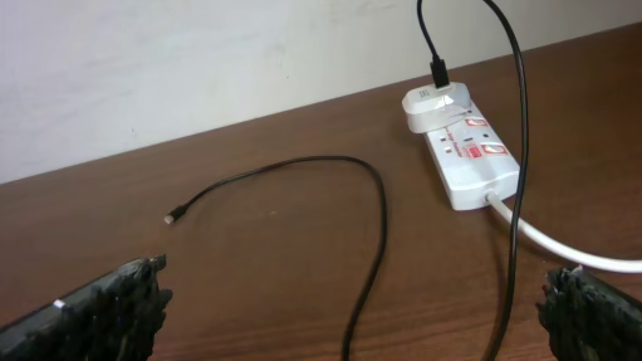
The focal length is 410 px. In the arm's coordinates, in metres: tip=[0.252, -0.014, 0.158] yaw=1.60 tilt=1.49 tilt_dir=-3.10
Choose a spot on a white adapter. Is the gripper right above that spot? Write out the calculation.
White adapter: at (429, 108)
Going straight down, the gripper lands: below the picture
Error right in the picture ≈ 0.045 m
Error up in the picture ≈ 0.312 m
Picture right, in the arm's axes = (cos(yaw), sin(yaw)) = (cos(1.60), sin(1.60)) = (-0.029, 1.000)
Picture up, in the arm's axes = (-sin(yaw), cos(yaw)) = (-1.000, -0.029)
Move = error right × picture right + error up × picture up = 0.045 × (-0.029, 1.000) + 0.312 × (-1.000, -0.029) = (-0.313, 0.036) m
Goal = tip + move = (0.252, -0.014) + (-0.313, 0.036) = (-0.061, 0.022) m
Distance to move = √((-0.313)² + 0.036²) = 0.315 m
Lined up (within 0.02 m)? 0.315 ≥ 0.02, so no
